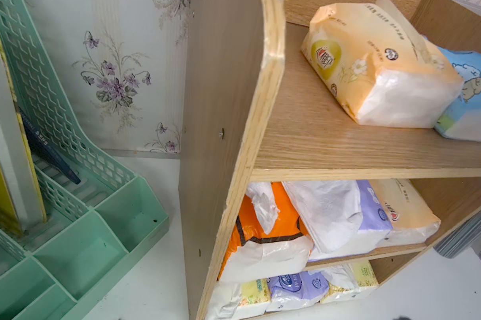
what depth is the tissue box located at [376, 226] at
about 29.2 centimetres
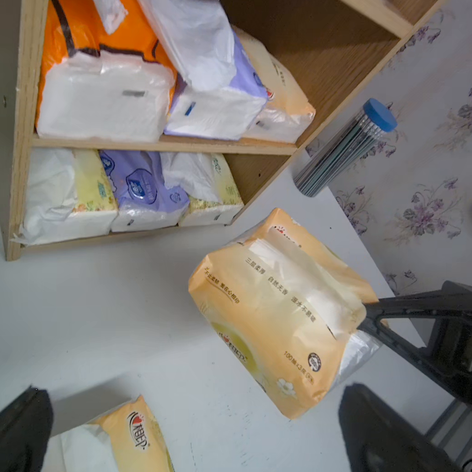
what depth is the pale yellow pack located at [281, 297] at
about 21.9 centimetres
